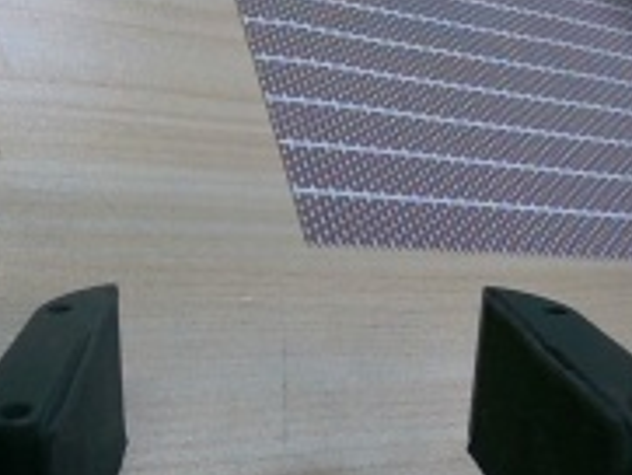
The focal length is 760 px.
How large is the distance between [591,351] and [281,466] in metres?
0.052

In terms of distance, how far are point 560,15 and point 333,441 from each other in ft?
0.563

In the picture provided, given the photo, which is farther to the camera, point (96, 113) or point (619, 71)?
point (619, 71)

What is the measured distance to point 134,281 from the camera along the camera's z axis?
4.88 inches

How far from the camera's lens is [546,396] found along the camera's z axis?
0.271 ft

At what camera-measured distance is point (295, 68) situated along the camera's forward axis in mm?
175

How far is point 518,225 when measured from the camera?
0.567 feet

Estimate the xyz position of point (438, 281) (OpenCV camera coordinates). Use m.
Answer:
(0.024, 0.009, 0.152)

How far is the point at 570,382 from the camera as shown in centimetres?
7.8

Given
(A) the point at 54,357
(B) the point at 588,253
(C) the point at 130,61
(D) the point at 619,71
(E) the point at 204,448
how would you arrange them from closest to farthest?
1. (A) the point at 54,357
2. (E) the point at 204,448
3. (C) the point at 130,61
4. (B) the point at 588,253
5. (D) the point at 619,71

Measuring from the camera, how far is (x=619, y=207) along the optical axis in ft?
0.630

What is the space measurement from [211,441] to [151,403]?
0.011 metres

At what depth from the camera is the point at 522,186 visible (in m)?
0.182

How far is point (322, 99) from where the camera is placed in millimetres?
172

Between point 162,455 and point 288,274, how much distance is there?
0.141 ft

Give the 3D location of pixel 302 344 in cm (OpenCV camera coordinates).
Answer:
(-0.3, 1.8, 13.0)

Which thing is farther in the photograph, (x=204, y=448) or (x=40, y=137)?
(x=40, y=137)

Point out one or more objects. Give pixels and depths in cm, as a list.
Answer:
- striped grey placemat (588, 141): 20.5 cm
